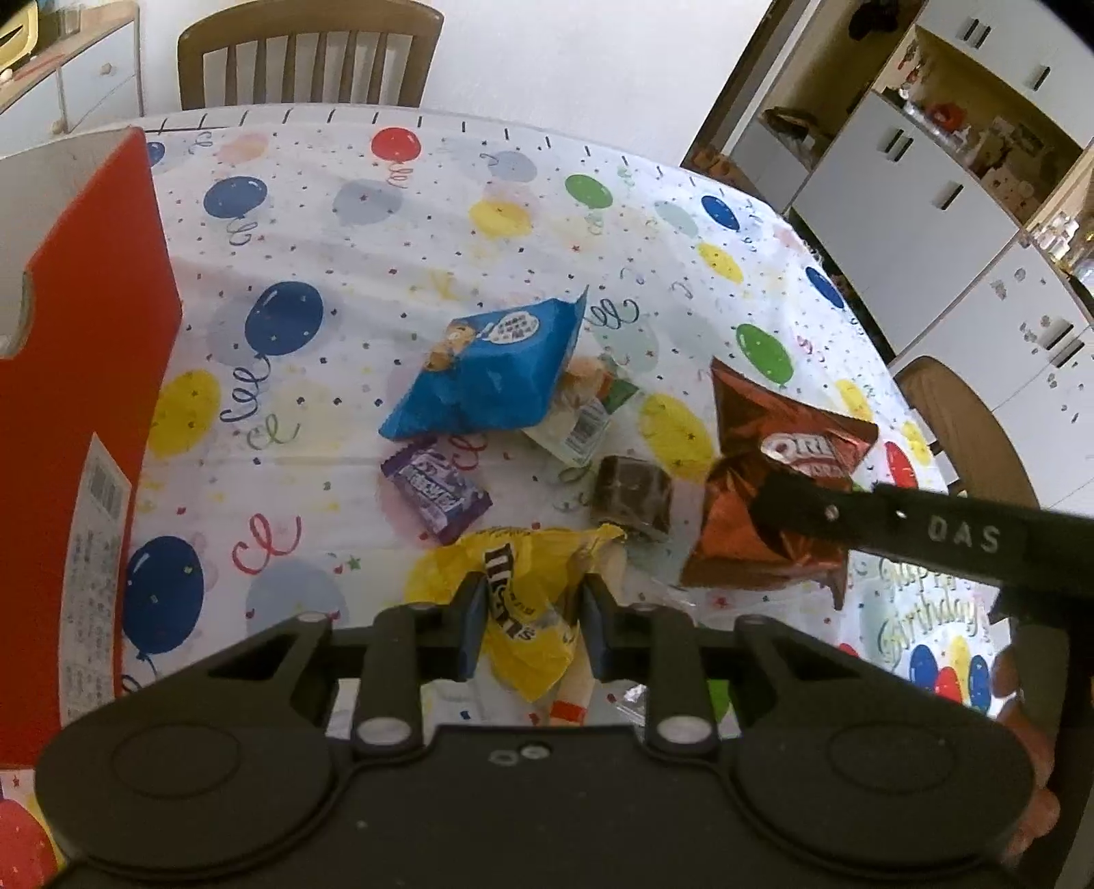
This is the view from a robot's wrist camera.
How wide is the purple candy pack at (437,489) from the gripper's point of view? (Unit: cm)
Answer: 2.4 cm, roughly.
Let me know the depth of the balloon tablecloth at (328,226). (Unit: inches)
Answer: The balloon tablecloth at (328,226) sits about 10.1 in away.
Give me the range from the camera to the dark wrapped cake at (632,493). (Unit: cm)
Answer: Roughly 19.9 cm.
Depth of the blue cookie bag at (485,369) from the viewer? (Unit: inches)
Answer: The blue cookie bag at (485,369) sits about 7.1 in away.
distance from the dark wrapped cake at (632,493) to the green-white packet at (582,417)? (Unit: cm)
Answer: That's roughly 3.6 cm.
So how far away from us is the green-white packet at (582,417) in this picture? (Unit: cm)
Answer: I'd say 20.1 cm.
